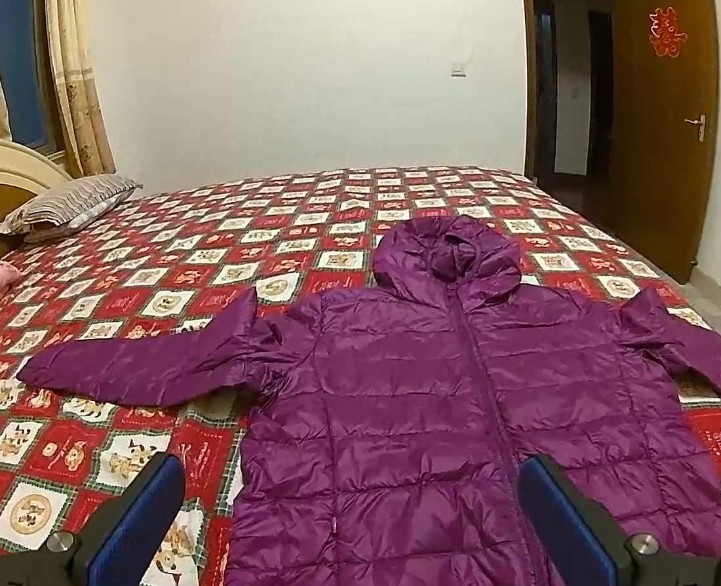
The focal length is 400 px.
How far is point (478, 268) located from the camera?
0.64 metres

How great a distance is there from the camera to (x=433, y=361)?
0.47 metres

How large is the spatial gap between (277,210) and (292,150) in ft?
3.52

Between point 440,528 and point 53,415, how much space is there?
1.649 ft

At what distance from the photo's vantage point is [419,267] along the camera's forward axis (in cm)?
64.9

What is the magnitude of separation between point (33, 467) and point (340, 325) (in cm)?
44.7

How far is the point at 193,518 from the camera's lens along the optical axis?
0.959 ft

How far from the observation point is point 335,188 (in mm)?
1296

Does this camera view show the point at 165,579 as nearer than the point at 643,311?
Yes

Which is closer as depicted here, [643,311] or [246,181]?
[643,311]

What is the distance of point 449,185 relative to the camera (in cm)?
129.4

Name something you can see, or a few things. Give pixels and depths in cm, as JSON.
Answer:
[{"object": "purple hooded puffer jacket", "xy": [451, 432], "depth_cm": 36.1}, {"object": "bed", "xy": [98, 412], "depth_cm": 42.7}, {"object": "striped pillow", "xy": [72, 202], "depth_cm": 126.4}]

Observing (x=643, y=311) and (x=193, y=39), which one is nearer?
(x=643, y=311)

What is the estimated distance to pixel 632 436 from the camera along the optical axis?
1.054 ft

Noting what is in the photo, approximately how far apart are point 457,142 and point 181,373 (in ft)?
6.79

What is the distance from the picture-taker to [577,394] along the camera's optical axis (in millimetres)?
391

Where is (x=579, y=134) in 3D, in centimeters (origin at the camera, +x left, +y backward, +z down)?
(-183.3, -285.8, -137.9)

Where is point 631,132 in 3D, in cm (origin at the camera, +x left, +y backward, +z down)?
(-180.2, -210.4, -112.9)
